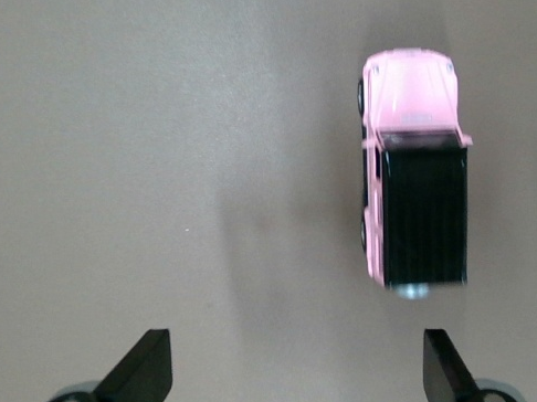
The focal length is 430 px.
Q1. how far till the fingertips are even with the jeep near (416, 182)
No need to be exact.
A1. Still 0.02m.

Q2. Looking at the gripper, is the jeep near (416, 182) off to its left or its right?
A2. Right!

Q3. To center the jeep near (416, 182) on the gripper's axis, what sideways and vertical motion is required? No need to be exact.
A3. Shift 0.05m to the right and 0.06m up.

